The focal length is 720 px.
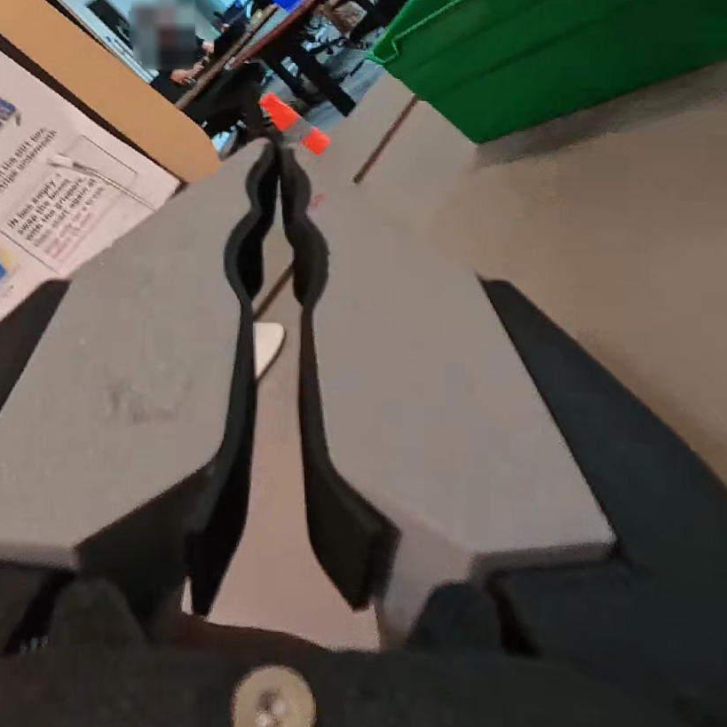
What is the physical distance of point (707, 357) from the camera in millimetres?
258

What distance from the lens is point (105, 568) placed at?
0.221 ft

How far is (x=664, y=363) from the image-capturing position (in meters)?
0.269

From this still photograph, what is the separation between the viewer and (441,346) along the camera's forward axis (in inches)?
3.48

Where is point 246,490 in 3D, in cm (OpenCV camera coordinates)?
(-6.7, 6.3, 40.6)

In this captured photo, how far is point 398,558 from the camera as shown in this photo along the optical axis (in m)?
0.075

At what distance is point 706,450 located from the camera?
0.785 feet

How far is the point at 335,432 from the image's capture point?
0.078 meters

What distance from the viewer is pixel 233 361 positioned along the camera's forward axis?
3.29 inches

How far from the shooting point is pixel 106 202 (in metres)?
0.430
